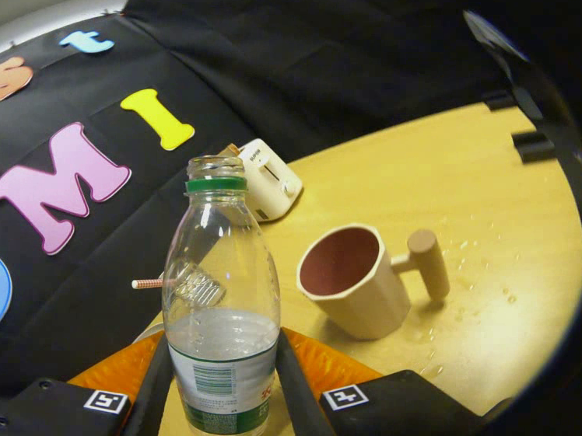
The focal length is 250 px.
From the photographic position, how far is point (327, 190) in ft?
1.80

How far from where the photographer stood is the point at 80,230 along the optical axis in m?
0.47

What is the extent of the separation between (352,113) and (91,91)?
92.6 centimetres

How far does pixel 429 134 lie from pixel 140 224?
0.79m

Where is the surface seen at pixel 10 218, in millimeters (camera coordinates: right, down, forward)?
(-655, -11, 327)

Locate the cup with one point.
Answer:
(355, 281)

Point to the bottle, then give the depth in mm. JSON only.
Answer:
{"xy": [221, 290], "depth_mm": 99}

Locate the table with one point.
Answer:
[484, 197]

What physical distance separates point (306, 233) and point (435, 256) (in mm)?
310

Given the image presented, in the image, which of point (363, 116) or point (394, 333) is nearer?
point (394, 333)

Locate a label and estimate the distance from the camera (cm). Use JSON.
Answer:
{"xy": [223, 394], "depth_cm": 9.2}

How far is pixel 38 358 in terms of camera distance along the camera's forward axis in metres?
0.28

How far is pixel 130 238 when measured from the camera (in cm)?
55.7

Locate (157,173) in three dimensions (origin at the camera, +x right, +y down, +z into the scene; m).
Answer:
(-0.382, -0.156, 0.662)

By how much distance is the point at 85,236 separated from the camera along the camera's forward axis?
1.545 ft

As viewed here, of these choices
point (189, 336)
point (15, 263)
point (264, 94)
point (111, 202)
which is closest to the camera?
point (189, 336)

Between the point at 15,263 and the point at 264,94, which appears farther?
the point at 264,94

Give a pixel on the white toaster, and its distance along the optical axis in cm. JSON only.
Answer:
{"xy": [269, 177], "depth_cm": 48.9}

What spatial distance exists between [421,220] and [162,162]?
2.283ft

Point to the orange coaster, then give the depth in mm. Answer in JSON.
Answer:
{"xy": [119, 372], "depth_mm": 71}

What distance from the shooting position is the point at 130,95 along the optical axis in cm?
65.0

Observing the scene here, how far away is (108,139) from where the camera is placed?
570 millimetres

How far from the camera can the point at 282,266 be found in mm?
404
